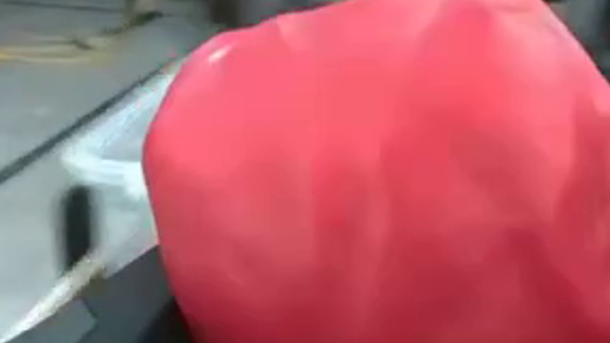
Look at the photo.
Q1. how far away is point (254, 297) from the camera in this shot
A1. 70 mm

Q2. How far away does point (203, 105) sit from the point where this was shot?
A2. 73 mm

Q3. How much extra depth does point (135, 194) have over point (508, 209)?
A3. 332 mm

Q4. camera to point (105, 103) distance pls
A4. 3465 mm

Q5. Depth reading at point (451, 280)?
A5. 67 mm

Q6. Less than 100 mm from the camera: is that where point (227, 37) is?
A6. yes

